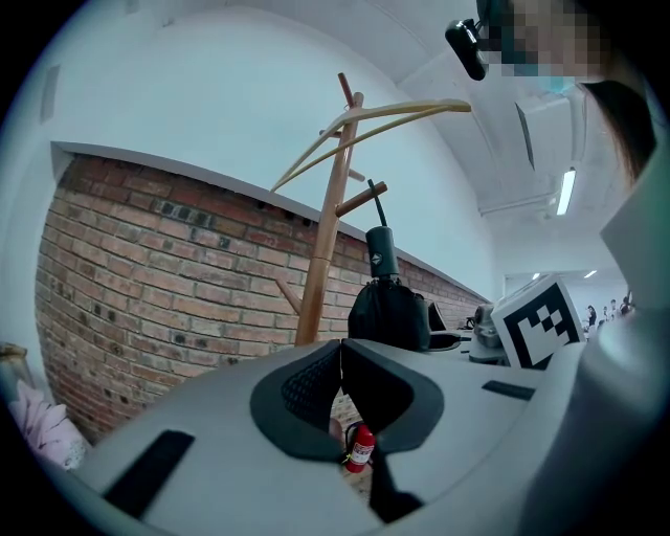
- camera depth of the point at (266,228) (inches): 21.5
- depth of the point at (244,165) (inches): 14.8
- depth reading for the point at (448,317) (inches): 53.0
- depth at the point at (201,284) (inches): 16.7
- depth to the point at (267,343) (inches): 20.6
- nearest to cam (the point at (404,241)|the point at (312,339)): point at (312,339)
